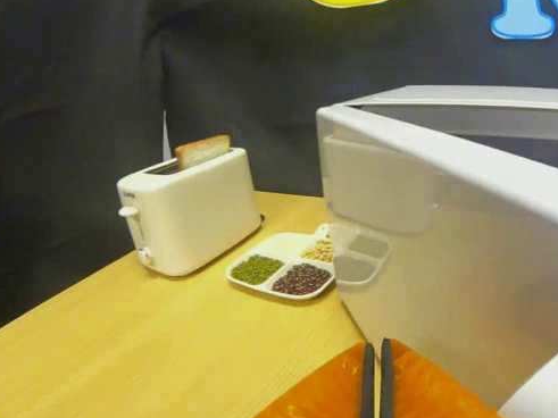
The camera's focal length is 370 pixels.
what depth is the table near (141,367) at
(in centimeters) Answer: 37.4
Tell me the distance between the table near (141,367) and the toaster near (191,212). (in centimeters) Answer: 26.2
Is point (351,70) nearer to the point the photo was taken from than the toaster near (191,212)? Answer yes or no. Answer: no
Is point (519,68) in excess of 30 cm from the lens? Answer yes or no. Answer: yes
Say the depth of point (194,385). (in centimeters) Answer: 33.9
